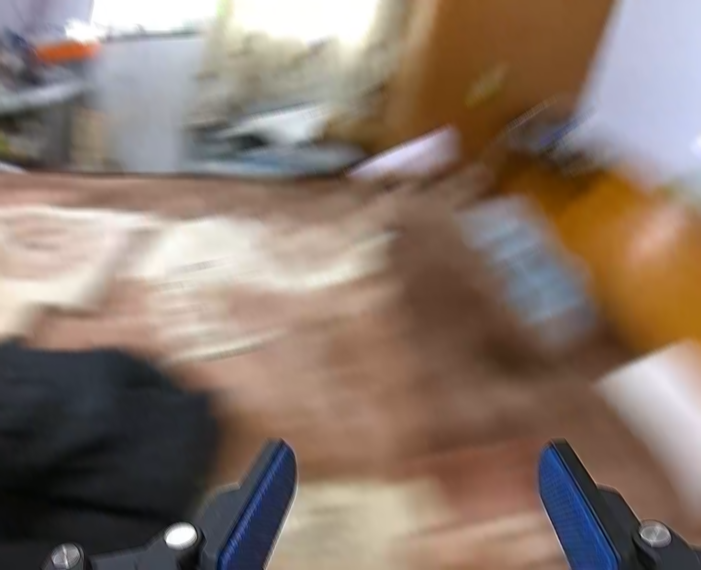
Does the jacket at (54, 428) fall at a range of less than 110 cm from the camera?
Yes
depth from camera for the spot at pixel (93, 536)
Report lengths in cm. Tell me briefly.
Roughly 35.6 cm.
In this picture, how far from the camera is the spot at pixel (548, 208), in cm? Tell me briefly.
110.9 cm or so.
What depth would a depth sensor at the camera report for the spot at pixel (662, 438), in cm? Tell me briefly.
43.0 cm or so.
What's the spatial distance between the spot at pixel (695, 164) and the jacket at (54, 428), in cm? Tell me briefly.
Close to 123.5 cm.
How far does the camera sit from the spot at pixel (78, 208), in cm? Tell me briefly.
Around 100.5 cm.
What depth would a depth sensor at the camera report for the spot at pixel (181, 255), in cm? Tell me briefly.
Roughly 87.4 cm.
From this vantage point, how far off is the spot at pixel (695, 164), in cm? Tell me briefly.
About 67.7 cm.
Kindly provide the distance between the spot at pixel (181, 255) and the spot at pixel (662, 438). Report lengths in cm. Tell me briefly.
~92.6 cm
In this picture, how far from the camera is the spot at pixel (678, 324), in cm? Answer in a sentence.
I'd say 61.2 cm.
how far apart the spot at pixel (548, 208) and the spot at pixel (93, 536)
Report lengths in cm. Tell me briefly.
About 123.4 cm.
